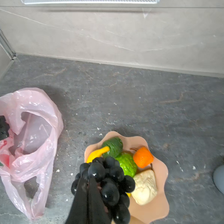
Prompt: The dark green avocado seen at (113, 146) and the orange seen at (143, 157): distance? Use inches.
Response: 3.5

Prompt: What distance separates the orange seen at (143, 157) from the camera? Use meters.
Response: 0.383

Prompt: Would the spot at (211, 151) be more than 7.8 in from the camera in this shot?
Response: Yep.

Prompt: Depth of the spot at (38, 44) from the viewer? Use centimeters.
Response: 63.5

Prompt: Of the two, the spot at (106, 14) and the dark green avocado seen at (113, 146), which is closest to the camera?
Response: dark green avocado seen at (113, 146)

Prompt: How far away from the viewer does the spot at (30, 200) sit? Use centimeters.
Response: 37.3

